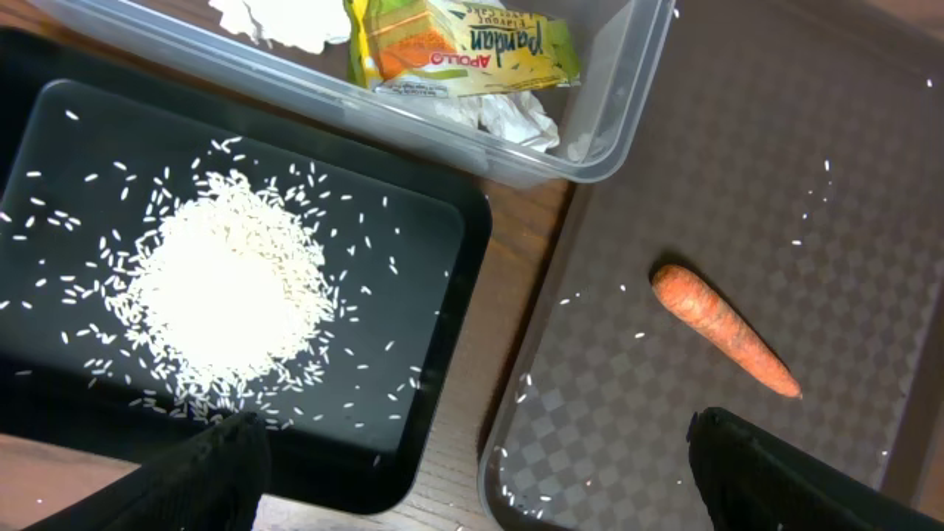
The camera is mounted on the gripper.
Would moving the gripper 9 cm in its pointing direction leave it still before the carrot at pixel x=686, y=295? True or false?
True
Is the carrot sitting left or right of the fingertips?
right
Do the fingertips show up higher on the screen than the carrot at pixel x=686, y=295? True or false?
False
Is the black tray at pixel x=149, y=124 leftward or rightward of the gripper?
left
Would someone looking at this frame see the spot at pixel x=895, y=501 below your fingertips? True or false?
True
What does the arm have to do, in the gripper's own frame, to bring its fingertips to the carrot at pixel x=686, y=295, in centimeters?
13.3 right; 7.7 down; 19.2 forward
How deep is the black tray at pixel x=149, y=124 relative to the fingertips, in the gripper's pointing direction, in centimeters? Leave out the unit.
20.7
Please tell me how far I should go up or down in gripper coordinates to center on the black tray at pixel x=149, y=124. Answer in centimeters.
2.6 up
